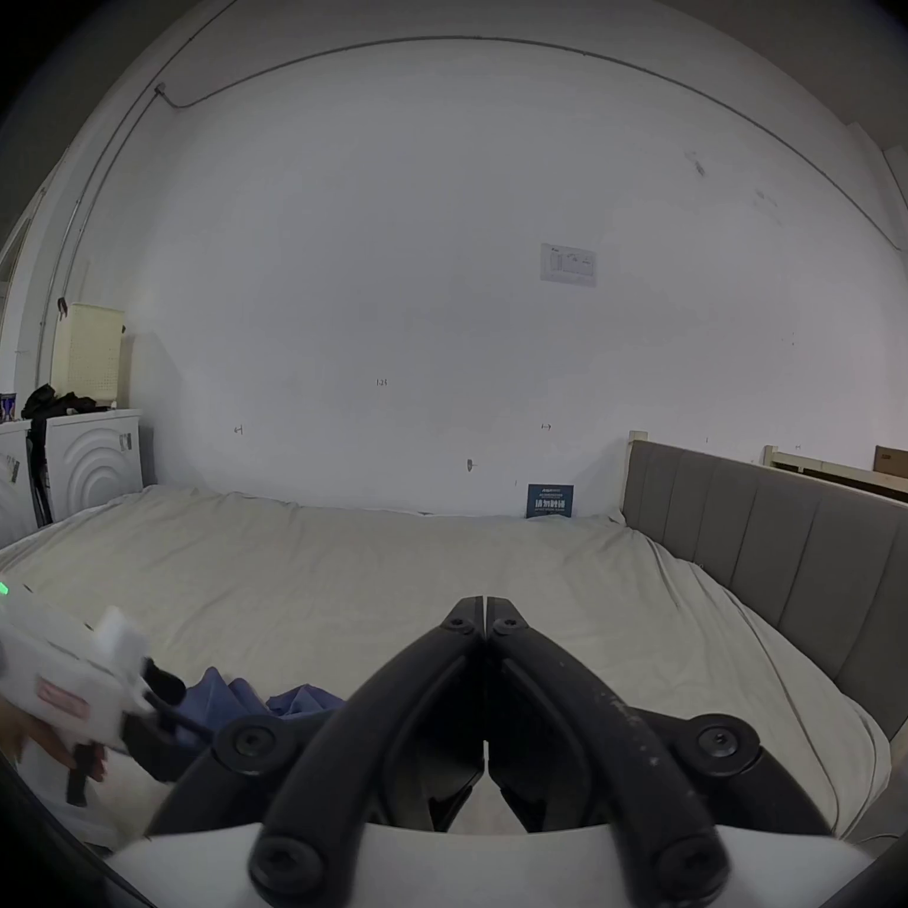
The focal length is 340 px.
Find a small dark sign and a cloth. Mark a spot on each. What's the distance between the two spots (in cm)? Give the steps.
Small dark sign: at (544, 499), depth: about 126.0 cm
Cloth: at (264, 591), depth: about 53.6 cm
Offset in the image plane: about 66.4 cm
Depth offset = 126.0 - 53.6 = 72.4 cm
Straight-line distance = sqrt(offset in the image plane^2 + depth offset^2) = sqrt(66.4^2 + 72.4^2) = 98.2 cm
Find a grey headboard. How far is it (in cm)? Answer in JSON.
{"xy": [737, 521], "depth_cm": 57.7}
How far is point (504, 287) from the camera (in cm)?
115.0
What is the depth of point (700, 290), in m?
1.202
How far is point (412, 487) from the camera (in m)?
1.219
